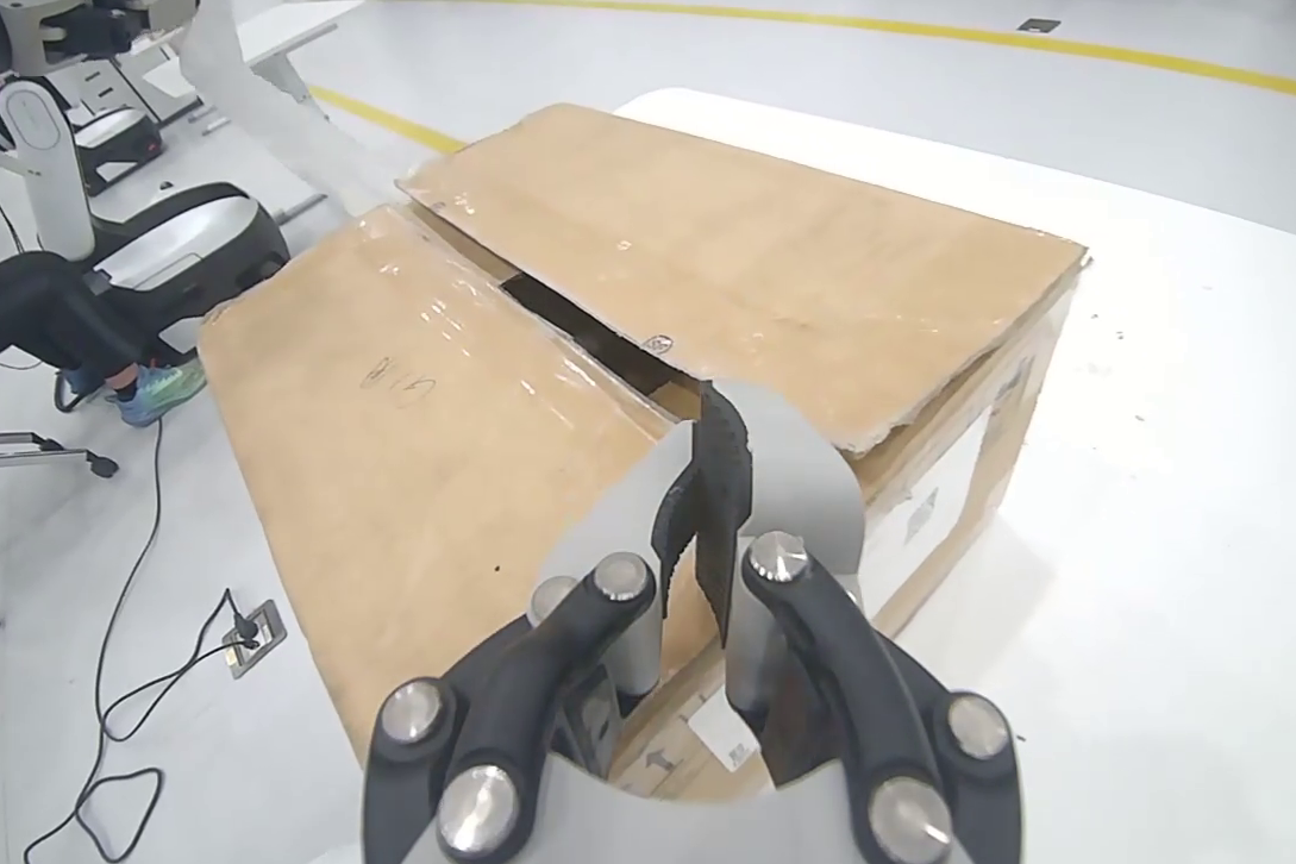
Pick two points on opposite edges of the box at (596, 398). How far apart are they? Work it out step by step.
Real span ≈ 27.2 cm
Endpoints: (247, 480), (1071, 288)
Apparent span = √((1071 - 247)² + (480 - 288)²) = 846 px
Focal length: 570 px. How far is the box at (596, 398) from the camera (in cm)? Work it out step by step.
Depth = focal length × real span / apparent span = 570 × 27.2 / 846 = 18.3 cm
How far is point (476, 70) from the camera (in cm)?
282.7
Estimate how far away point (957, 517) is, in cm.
23.1
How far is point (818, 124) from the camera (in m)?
0.584
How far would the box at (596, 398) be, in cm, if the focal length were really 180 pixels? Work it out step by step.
Depth = focal length × real span / apparent span = 180 × 27.2 / 846 = 5.8 cm
